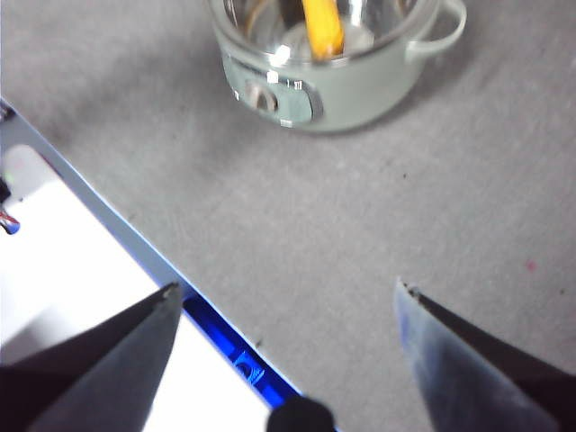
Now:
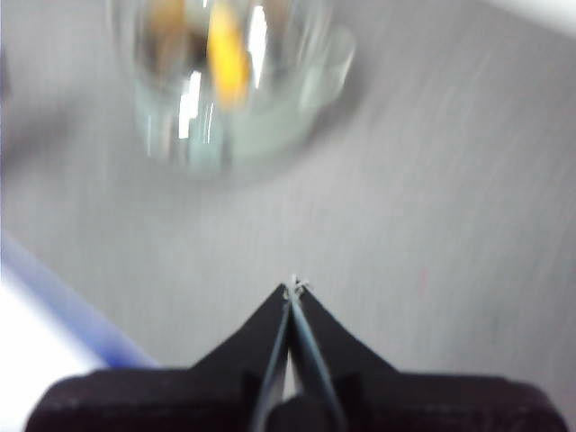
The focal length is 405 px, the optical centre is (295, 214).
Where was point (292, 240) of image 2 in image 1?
[382, 212]
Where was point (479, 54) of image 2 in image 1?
out of view
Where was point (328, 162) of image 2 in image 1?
[430, 125]
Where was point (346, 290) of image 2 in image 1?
[439, 271]
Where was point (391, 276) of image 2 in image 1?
[494, 262]
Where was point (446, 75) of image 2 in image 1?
out of view
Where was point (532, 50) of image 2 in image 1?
out of view
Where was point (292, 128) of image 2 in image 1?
[394, 85]
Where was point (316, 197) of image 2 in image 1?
[412, 165]
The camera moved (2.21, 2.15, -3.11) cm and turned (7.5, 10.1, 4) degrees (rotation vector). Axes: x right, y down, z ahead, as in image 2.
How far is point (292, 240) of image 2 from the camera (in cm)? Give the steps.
In image 1: (382, 212)
Lens distortion: small
Corrected for the turn = (382, 212) rotated by (-7.5, -10.1, -4) degrees = (311, 261)
Disparity in y = 261 - 240 = 21 px
Pixels from centre = 261 - 214 = 47 px
Depth = (focal length · move down - pixels from centre · move ahead) / disparity = (405 · 2.15 - 47 · (-3.11)) / 21 = (870.75 - (-146.17)) / 21 = 1016.92 / 21 = 48.4 cm
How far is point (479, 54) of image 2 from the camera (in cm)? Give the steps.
In image 1: out of view, so can't triangulate
Depth ≈ 63.3 cm
